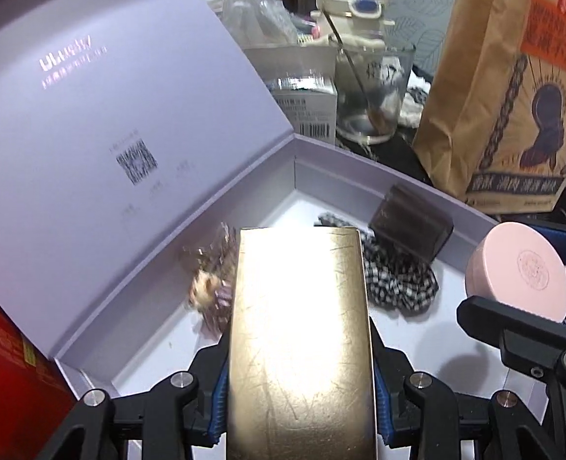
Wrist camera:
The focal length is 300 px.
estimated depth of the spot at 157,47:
15.5 centimeters
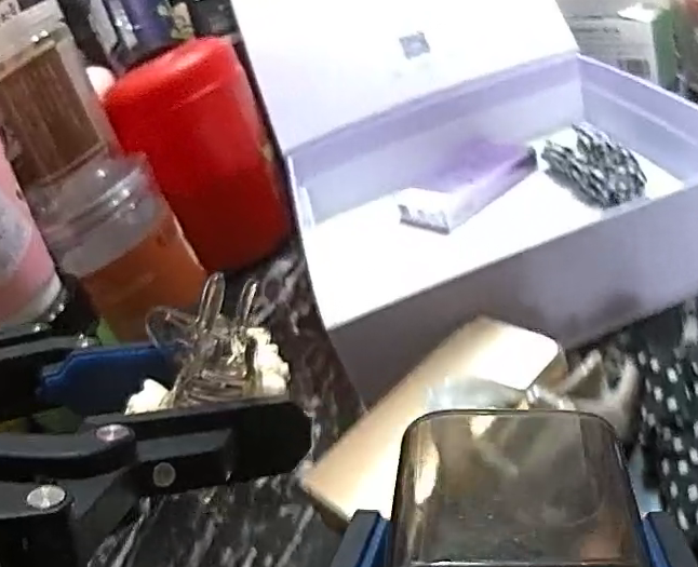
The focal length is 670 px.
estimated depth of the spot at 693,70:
46.6 centimeters
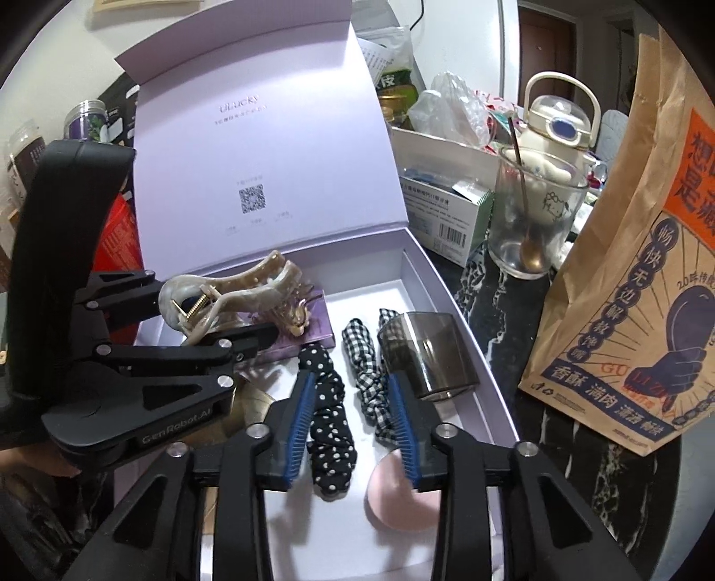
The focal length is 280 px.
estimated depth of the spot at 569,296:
14.3 centimeters
